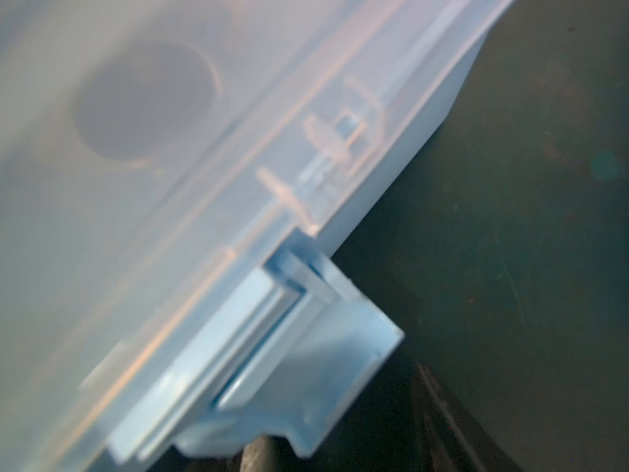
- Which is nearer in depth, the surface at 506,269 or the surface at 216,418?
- The surface at 216,418.
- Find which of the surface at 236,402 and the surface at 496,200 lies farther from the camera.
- The surface at 496,200.
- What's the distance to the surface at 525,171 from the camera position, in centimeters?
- 11.7cm.
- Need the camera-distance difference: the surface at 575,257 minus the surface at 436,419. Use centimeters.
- 3.6cm.
